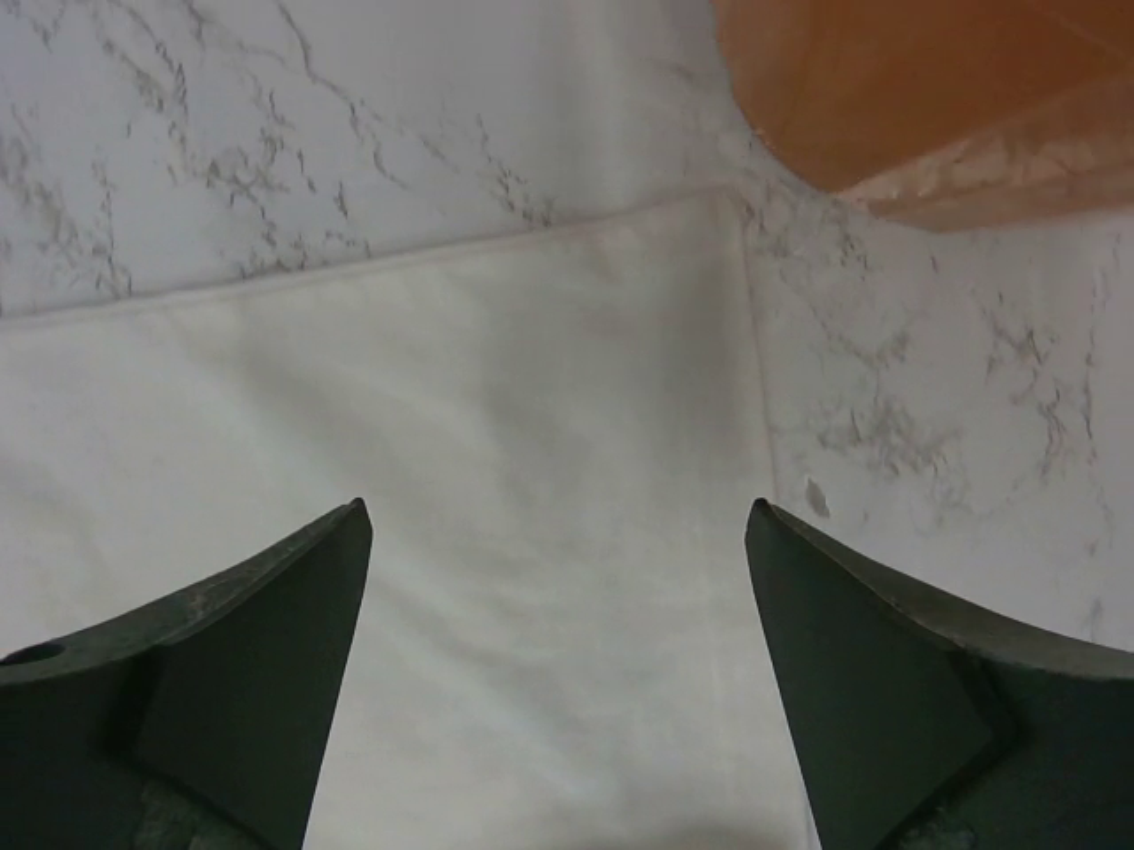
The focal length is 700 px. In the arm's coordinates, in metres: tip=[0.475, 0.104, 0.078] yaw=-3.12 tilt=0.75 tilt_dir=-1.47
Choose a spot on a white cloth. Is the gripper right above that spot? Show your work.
White cloth: at (537, 411)
Where the gripper would land: (572, 471)
Error right in the picture ≈ -0.011 m
Error up in the picture ≈ 0.018 m
Picture right, in the arm's axes = (cos(yaw), sin(yaw)) = (cos(-3.12), sin(-3.12)) = (-1.000, -0.022)
Picture up, in the arm's axes = (-sin(yaw), cos(yaw)) = (0.022, -1.000)
Move = error right × picture right + error up × picture up = -0.011 × (-1.000, -0.022) + 0.018 × (0.022, -1.000) = (0.011, -0.018) m
Goal = tip + move = (0.475, 0.104) + (0.011, -0.018) = (0.486, 0.086) m
Distance to move = √(0.011² + (-0.018)²) = 0.021 m
Lined up (within 0.02 m)? 0.021 ≥ 0.02, so no
